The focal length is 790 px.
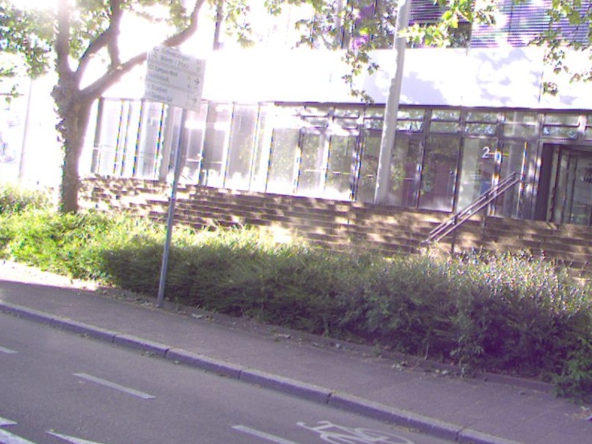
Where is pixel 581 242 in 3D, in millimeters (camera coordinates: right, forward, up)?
(6012, 16086, -411)

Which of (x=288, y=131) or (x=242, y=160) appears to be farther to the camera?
(x=242, y=160)

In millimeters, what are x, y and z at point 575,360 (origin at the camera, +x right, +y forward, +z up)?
(2931, 7987, -1396)

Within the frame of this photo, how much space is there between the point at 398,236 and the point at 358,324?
853 centimetres

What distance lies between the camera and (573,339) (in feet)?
26.3

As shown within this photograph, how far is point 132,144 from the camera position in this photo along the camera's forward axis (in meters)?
34.1

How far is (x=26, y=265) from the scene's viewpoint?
1397 cm

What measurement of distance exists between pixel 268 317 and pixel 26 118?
22180 mm

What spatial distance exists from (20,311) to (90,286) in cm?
227

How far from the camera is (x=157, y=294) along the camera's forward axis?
12.1 metres

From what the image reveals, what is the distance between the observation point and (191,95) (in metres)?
11.6

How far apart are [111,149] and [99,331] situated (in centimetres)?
2610

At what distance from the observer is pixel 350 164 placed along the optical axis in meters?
31.4

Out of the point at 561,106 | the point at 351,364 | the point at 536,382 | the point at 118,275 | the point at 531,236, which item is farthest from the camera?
the point at 561,106

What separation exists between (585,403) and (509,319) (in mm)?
1221

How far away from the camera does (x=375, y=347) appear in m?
9.72

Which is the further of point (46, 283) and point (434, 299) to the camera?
point (46, 283)

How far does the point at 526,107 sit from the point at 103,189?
43.4ft

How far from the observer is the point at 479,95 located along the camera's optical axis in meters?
23.0

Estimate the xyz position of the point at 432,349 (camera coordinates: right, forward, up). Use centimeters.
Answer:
(161, 910, -143)

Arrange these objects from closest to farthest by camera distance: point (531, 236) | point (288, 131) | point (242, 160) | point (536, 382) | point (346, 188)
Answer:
point (536, 382) → point (531, 236) → point (288, 131) → point (346, 188) → point (242, 160)

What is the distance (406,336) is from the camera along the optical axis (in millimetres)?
9449

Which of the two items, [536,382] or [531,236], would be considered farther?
[531,236]
